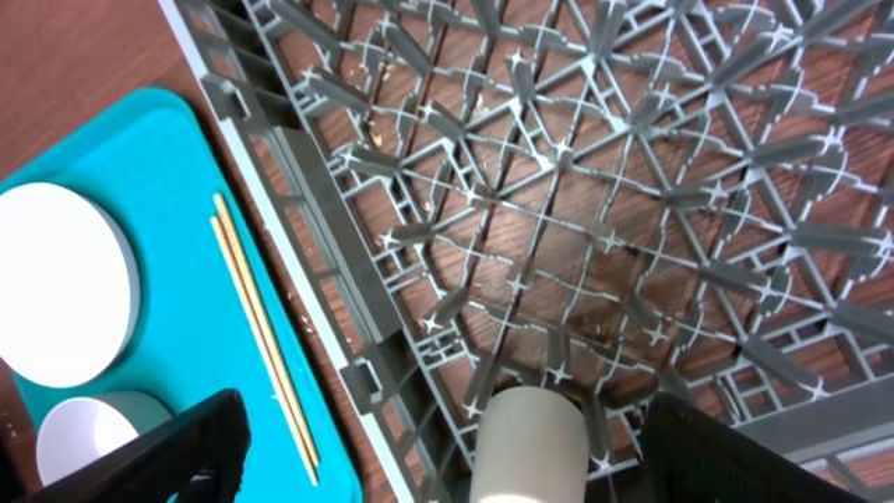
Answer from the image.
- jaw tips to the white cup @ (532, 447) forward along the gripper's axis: 0.118 m.
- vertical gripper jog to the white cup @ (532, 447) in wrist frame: Down by 0.141 m.
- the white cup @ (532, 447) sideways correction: Right by 0.051 m.
